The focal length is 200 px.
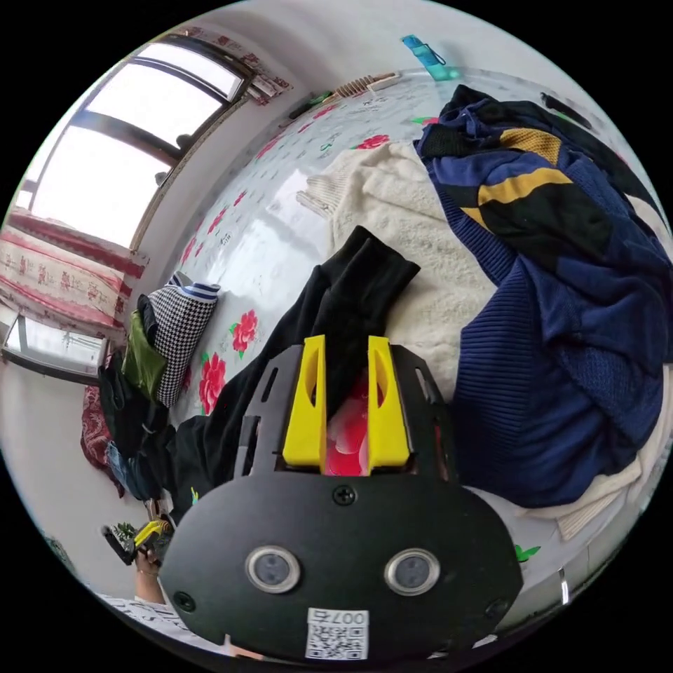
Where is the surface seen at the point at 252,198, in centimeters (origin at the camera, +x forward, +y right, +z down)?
(60.1, -31.8, -55.7)

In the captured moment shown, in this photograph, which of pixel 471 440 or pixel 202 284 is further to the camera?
pixel 202 284

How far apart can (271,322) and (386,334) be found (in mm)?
230

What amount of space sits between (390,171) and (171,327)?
635mm

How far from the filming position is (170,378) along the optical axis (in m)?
0.481

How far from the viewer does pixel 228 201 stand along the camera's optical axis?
810mm

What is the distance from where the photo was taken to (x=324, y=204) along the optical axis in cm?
32.5

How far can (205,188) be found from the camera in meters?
1.059

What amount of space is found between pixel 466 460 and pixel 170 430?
852 mm

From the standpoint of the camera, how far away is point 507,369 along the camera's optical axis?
0.109 meters

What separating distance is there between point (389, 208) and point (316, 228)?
6.05 inches

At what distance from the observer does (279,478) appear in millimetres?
48

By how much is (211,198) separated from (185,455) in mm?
1697

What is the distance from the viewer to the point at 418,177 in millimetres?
212

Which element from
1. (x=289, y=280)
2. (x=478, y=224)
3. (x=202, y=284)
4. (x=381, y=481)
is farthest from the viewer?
(x=202, y=284)

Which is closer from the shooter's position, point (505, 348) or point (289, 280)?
point (505, 348)

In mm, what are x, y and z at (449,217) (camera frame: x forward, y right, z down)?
(176, 131, -143)

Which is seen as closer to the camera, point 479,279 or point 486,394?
point 486,394

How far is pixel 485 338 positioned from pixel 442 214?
0.166 meters

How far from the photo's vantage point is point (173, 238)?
116.3cm

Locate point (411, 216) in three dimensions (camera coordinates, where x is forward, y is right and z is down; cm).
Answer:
(21.5, 9.9, -16.3)

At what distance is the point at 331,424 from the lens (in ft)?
0.766

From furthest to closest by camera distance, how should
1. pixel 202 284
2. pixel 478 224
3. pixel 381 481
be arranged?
1. pixel 202 284
2. pixel 478 224
3. pixel 381 481
